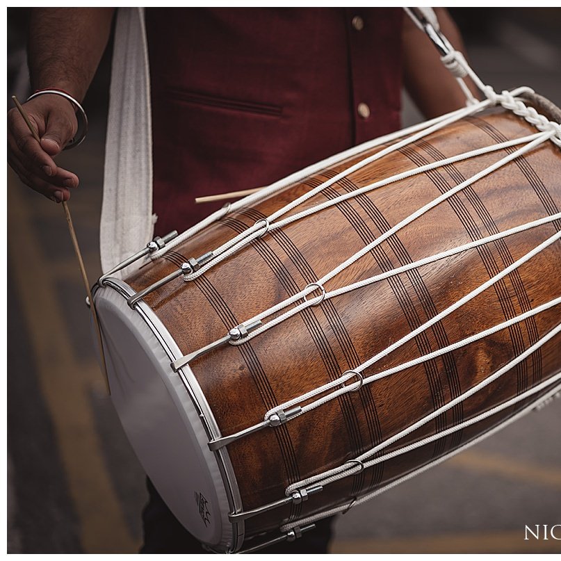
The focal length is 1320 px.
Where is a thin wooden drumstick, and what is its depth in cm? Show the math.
Position in the image: (76, 253)
Edge pixels: (17, 98), (109, 393)
Span in pixels = √((109 - 17)² + (393 - 98)²) = 309 px
Physical span ≈ 28.6 cm
Distance = focal length × physical span / span in pixels = 1320 × 28.6 / 309 = 122.2 cm
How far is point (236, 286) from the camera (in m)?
1.20
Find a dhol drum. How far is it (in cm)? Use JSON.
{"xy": [368, 318], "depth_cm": 120.7}
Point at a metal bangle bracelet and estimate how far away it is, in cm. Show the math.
Position in the image: (78, 112)
Edge pixels: (50, 90), (86, 137)
Span in pixels = √((86 - 50)² + (137 - 90)²) = 59 px
Physical span ≈ 5.5 cm
Distance = focal length × physical span / span in pixels = 1320 × 5.5 / 59 = 123.1 cm
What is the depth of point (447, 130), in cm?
134.4
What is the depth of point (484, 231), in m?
1.26
